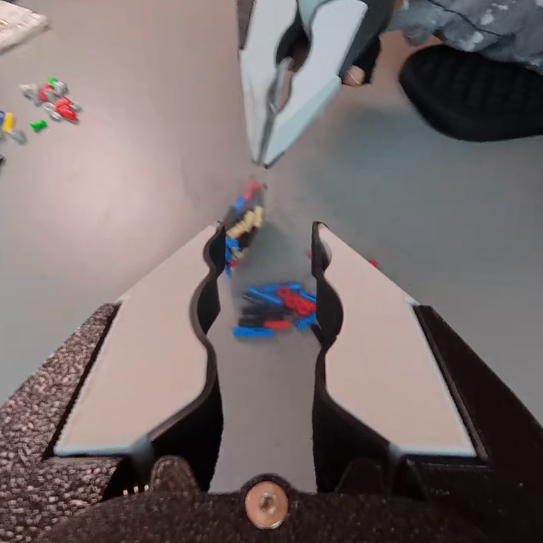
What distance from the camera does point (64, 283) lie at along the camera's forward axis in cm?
24.2

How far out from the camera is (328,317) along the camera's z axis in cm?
10.7

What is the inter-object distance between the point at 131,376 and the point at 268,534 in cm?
4.0

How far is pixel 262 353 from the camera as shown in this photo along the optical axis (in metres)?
0.220

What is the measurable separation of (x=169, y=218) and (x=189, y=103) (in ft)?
0.449

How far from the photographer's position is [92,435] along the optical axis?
65 millimetres

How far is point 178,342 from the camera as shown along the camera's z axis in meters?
0.084

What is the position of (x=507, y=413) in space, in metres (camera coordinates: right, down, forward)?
(0.044, 0.026, 0.069)

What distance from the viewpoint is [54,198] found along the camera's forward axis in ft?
0.917

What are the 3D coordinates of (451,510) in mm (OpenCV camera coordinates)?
(27, 35, 55)

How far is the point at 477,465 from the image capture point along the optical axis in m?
0.061

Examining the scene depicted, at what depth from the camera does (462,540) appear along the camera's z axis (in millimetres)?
49

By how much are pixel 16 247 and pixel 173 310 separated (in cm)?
22.3

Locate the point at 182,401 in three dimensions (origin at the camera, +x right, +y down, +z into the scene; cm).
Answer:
(-1.7, 2.4, 7.0)

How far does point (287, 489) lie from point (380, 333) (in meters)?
0.041

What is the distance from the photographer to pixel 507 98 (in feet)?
1.049
